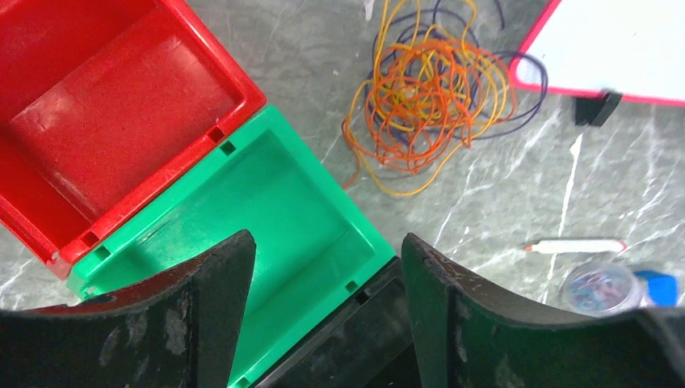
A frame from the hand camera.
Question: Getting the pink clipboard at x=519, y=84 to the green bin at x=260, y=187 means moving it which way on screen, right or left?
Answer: left

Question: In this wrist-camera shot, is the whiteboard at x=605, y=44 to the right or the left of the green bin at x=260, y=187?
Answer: right

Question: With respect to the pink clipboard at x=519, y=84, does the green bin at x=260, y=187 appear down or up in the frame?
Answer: down

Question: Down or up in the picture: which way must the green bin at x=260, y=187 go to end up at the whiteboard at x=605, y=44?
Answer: up

